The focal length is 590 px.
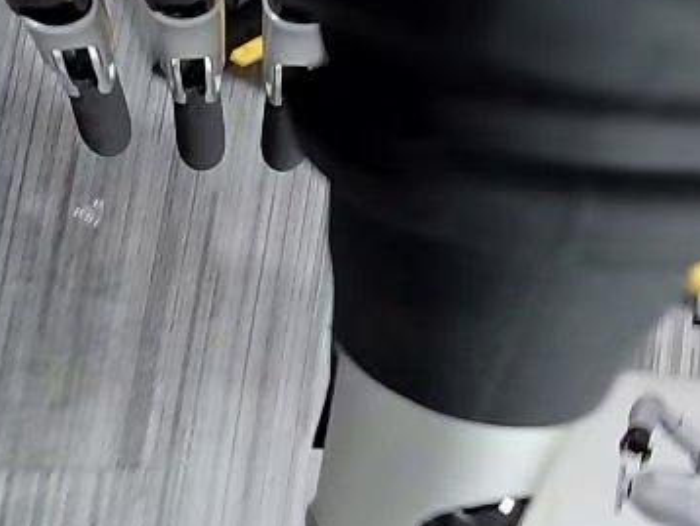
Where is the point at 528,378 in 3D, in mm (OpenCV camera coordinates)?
(20, 13, 69)

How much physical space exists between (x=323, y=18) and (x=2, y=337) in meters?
0.586

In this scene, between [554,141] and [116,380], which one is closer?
[554,141]

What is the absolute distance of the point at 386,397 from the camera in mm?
75

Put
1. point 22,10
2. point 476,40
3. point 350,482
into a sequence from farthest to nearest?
point 22,10
point 350,482
point 476,40

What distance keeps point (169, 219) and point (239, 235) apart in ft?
0.327

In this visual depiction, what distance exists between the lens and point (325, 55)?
66mm

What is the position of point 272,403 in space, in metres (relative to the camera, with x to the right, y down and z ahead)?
(-0.103, 0.186, 0.762)

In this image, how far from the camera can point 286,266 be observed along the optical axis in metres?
0.786

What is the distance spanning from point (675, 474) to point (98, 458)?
989 mm

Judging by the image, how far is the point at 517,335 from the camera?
66 millimetres

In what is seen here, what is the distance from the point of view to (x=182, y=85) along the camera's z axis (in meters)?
0.155

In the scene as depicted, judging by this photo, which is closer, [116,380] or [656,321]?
[656,321]

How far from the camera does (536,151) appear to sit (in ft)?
0.188

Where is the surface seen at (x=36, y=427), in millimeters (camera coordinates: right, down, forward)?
(-320, 166, 555)

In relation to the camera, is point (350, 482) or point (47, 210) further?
point (47, 210)

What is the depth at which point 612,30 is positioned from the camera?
53 mm

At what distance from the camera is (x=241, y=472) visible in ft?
2.374

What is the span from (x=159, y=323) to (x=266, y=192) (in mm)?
226

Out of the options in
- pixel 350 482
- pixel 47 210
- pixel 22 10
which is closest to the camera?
pixel 350 482

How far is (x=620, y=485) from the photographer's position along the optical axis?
1146 mm

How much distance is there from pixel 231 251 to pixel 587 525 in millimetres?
895

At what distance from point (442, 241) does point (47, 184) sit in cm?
59.6
